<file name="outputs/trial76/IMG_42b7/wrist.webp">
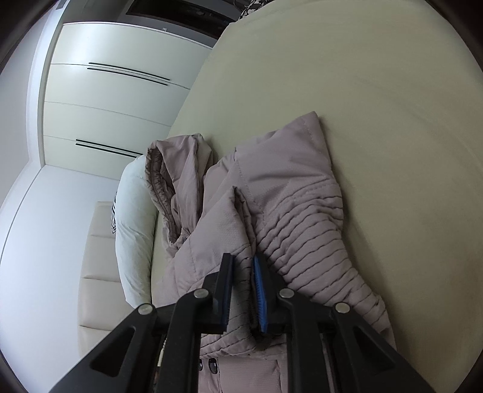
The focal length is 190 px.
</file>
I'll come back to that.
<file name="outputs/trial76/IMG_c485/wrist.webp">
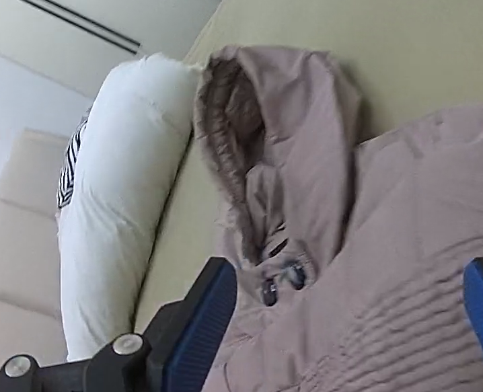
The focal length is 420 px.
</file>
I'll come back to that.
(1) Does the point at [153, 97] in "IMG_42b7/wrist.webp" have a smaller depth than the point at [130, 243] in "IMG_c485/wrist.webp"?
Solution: No.
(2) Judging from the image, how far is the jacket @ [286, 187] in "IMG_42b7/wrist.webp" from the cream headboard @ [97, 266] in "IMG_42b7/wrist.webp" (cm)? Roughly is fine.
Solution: About 169 centimetres.
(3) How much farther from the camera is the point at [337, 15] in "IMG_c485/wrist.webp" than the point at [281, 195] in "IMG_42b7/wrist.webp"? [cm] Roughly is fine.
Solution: 37 centimetres.
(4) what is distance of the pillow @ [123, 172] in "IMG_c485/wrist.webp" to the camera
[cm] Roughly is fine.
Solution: About 90 centimetres.
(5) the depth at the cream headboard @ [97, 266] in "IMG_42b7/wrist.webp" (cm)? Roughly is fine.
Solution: About 115 centimetres.
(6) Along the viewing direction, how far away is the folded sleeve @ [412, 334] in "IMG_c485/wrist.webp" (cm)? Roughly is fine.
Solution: About 17 centimetres.
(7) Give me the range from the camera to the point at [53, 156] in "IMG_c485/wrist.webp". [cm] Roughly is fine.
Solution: About 184 centimetres.
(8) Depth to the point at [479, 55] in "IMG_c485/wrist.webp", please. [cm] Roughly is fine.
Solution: About 25 centimetres.
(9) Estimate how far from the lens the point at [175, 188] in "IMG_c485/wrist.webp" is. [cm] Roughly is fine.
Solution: About 95 centimetres.
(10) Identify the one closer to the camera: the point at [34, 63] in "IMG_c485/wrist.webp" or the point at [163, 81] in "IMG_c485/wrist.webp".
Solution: The point at [163, 81] in "IMG_c485/wrist.webp".
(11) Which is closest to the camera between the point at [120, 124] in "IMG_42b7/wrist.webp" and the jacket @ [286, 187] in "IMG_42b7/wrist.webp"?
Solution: The jacket @ [286, 187] in "IMG_42b7/wrist.webp".
